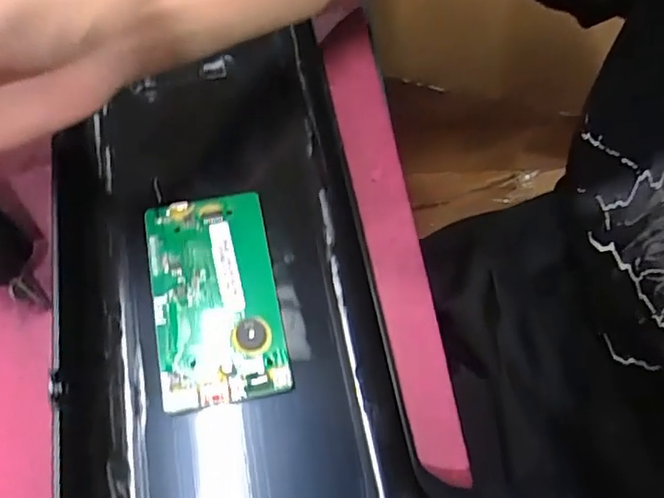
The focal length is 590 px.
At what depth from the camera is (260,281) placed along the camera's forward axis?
0.977 feet

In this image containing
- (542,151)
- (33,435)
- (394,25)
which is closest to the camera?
(33,435)

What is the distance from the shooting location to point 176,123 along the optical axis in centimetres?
38.4

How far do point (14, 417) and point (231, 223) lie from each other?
0.451ft

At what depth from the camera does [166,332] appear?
286 mm

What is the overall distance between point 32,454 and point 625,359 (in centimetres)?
35.7

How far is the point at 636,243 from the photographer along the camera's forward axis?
0.350 metres

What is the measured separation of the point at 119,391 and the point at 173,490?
0.052 m

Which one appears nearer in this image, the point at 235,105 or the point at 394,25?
the point at 235,105

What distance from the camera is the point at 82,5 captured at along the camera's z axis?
23.2 cm

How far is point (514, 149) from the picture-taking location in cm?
91.1

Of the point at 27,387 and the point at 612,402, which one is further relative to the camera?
the point at 612,402

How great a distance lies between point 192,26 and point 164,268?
11.8 centimetres

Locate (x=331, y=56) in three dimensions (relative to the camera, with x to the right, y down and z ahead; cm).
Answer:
(-0.1, -12.1, 36.9)

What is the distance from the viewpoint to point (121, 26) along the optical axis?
0.242 m

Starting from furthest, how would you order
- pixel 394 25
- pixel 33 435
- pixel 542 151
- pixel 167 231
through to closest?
1. pixel 542 151
2. pixel 394 25
3. pixel 167 231
4. pixel 33 435

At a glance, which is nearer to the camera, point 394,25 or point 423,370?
point 423,370

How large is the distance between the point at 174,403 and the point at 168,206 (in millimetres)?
104

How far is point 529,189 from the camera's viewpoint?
38.56 inches

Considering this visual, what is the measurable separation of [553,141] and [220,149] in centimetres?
66.2

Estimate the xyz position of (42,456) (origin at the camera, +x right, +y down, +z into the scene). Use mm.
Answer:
(-133, 96, 271)

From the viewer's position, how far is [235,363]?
11.05 inches

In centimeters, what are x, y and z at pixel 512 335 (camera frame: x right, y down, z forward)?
(14.8, 7.1, 47.9)
